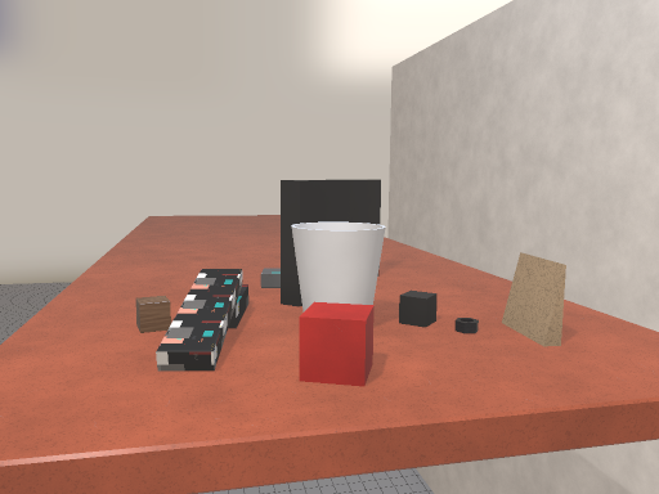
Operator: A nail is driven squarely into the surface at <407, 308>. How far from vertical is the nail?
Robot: 90°
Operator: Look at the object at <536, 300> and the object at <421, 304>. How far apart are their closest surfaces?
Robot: 6 cm
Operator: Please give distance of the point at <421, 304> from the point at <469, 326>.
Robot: 5 cm
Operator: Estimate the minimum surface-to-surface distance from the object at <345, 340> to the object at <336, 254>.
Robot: 6 cm
